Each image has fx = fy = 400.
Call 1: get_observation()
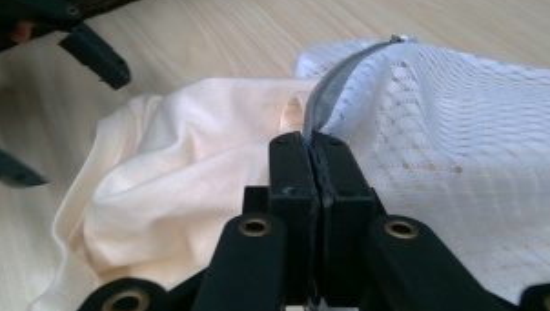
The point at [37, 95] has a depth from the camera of 0.270m.
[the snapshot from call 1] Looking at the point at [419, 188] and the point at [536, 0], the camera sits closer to the point at [419, 188].
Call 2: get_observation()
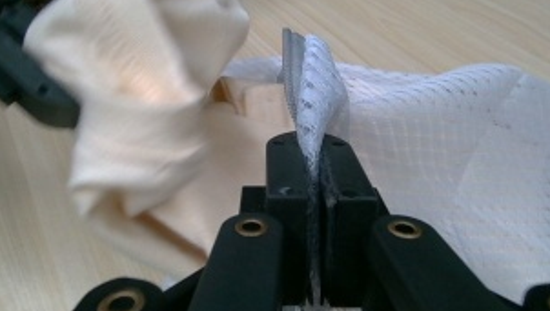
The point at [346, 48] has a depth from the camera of 0.335m.
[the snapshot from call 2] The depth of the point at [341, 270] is 0.077m.
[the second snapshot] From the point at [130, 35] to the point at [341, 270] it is 0.095m.
